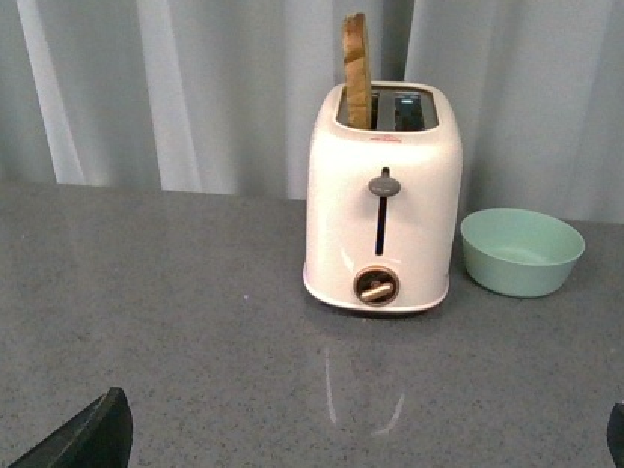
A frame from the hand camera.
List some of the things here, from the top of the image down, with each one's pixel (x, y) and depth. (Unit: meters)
- bread slice: [354, 35]; 0.496 m
- cream toaster: [383, 199]; 0.469 m
- mint green bowl: [510, 252]; 0.656 m

